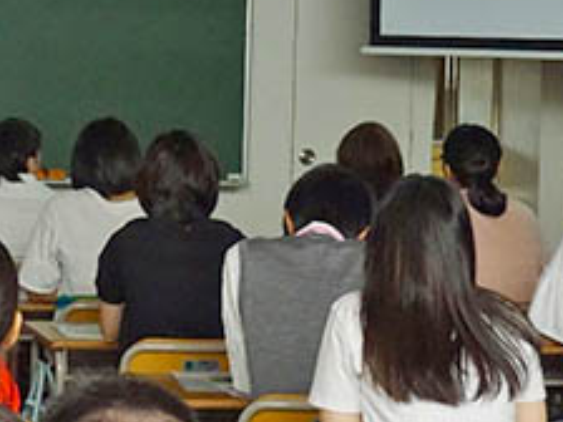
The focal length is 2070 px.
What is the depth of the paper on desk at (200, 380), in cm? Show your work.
Opposite edges: (174, 378), (231, 383)
Real size ~ 13.9 cm
Size in the image = sqrt((231 - 174)**2 + (383 - 378)**2) = 57 px
Distance from the camera = focal length * real size / size in the image = 2070 * 13.9 / 57 = 504.8 cm
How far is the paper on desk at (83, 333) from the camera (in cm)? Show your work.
Opposite edges: (59, 331), (101, 332)
Real size ~ 11.8 cm
Size in the image = sqrt((101 - 59)**2 + (332 - 331)**2) = 42 px
Distance from the camera = focal length * real size / size in the image = 2070 * 11.8 / 42 = 581.6 cm
